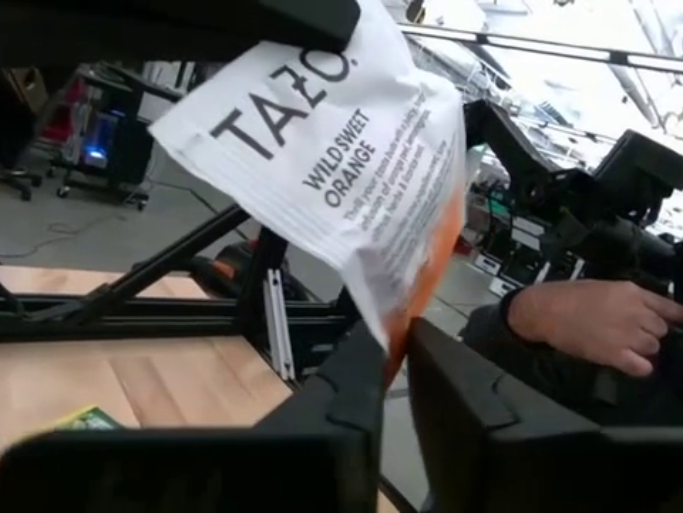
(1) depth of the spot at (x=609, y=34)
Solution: Roughly 3.832 metres
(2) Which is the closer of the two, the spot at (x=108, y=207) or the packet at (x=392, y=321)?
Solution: The packet at (x=392, y=321)
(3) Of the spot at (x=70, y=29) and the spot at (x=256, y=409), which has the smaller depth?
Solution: The spot at (x=70, y=29)
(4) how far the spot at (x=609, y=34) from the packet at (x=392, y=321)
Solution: Roughly 4.765 metres
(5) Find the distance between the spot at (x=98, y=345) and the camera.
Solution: Roughly 0.528 metres
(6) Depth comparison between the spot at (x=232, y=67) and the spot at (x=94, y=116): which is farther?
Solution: The spot at (x=94, y=116)
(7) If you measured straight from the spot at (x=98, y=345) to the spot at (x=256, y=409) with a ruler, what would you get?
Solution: Roughly 0.194 metres
